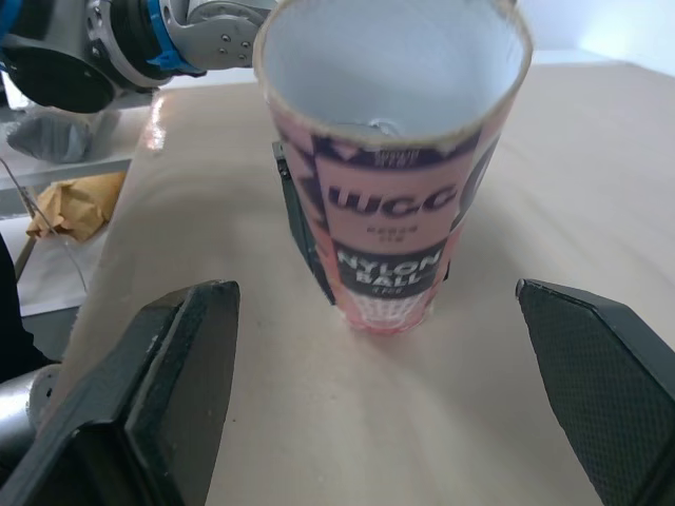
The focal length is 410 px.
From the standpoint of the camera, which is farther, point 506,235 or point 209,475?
point 506,235

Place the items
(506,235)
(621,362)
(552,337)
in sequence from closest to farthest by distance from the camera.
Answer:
(621,362), (552,337), (506,235)

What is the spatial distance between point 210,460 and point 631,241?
0.30 meters

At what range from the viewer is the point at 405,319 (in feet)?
0.61

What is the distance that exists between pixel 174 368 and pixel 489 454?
0.14 m

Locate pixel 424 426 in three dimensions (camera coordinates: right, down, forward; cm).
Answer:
(3.5, 7.0, 16.8)

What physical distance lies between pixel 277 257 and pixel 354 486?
0.450 feet

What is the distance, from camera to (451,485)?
149 mm

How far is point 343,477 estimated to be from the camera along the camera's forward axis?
0.15 meters

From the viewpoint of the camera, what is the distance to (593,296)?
79mm

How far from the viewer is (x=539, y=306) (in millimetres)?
93

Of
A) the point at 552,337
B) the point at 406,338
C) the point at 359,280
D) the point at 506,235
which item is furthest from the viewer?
the point at 506,235

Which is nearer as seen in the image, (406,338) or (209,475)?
(209,475)

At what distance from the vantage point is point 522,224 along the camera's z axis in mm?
284

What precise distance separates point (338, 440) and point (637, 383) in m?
0.12

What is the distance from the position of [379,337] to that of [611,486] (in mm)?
139

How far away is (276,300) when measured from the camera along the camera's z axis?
221 millimetres

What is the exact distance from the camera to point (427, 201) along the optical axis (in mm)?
108

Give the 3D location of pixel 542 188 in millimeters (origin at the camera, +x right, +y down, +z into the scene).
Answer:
(163, -53, 326)

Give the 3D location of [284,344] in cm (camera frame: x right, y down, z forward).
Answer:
(-2.6, 4.4, 20.0)

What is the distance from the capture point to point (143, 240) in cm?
26.3

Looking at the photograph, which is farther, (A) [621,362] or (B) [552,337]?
(B) [552,337]

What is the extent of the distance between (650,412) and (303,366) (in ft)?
0.48
